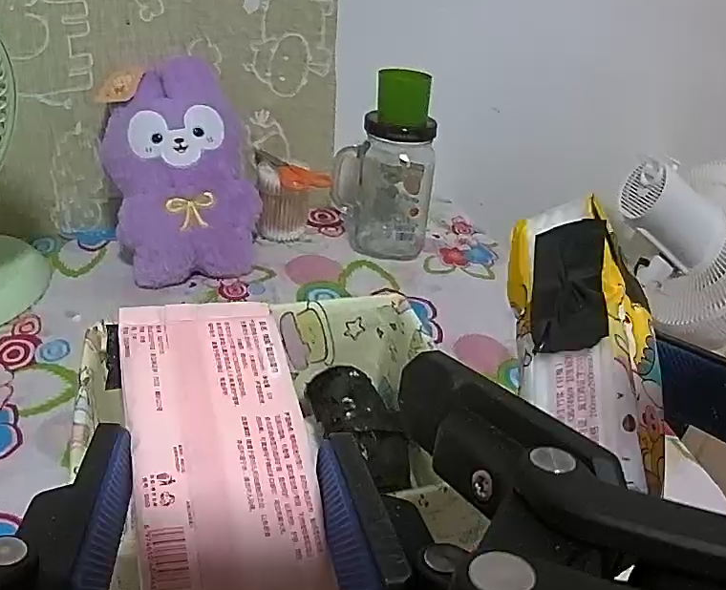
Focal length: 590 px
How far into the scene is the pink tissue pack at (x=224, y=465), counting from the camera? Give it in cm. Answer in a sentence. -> The camera sees the pink tissue pack at (x=224, y=465) at a depth of 11.6 cm.
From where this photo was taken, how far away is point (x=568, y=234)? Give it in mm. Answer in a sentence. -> The depth of point (x=568, y=234) is 128 mm.
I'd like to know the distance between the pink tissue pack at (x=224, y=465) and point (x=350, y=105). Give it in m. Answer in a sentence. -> The pink tissue pack at (x=224, y=465) and point (x=350, y=105) are 0.596 m apart.
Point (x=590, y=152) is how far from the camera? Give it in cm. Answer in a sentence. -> Point (x=590, y=152) lies at roughly 82.9 cm from the camera.
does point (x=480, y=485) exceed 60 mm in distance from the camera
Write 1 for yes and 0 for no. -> 1
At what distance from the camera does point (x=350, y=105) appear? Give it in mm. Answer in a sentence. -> The estimated depth of point (x=350, y=105) from the camera is 656 mm.
